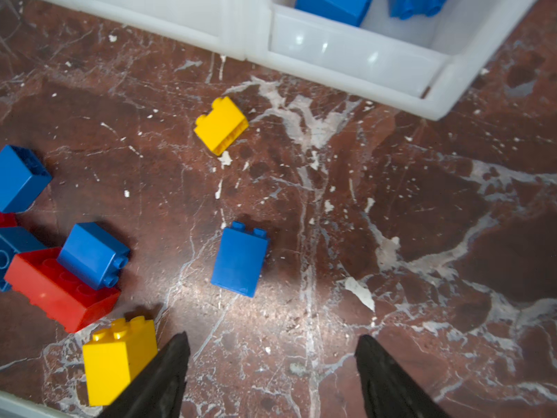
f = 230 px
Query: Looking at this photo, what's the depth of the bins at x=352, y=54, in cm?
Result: Approximately 12.9 cm.
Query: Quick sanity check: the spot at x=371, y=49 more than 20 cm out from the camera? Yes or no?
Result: No.
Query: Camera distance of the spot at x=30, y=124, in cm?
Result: Approximately 18.7 cm.
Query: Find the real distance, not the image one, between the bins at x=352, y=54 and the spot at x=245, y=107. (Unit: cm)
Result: Approximately 7.9 cm.
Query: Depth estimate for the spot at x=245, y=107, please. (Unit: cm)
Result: Approximately 17.3 cm.
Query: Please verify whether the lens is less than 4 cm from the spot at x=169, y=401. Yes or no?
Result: No.
